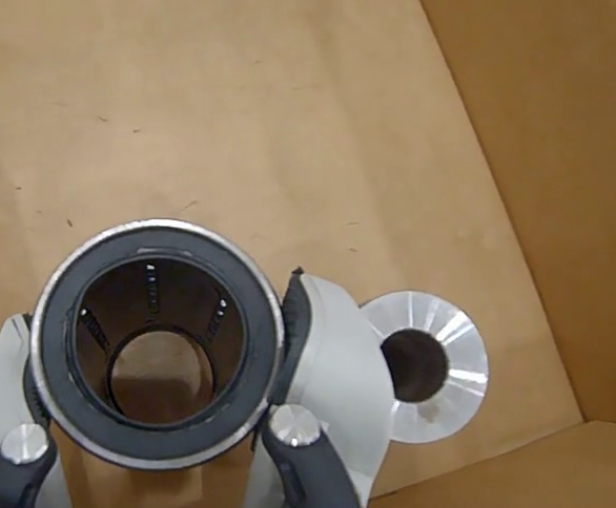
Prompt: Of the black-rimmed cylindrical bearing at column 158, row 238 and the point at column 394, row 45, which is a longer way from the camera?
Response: the point at column 394, row 45

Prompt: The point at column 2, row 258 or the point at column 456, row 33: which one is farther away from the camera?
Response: the point at column 456, row 33

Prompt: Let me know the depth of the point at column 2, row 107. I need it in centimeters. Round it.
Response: 17 cm

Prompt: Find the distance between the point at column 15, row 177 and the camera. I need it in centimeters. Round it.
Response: 16 cm

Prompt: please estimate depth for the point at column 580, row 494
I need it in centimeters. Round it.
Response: 14 cm

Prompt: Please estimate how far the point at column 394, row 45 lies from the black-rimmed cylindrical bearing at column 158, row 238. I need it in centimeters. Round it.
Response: 14 cm

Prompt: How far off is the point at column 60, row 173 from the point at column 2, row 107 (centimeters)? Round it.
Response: 3 cm

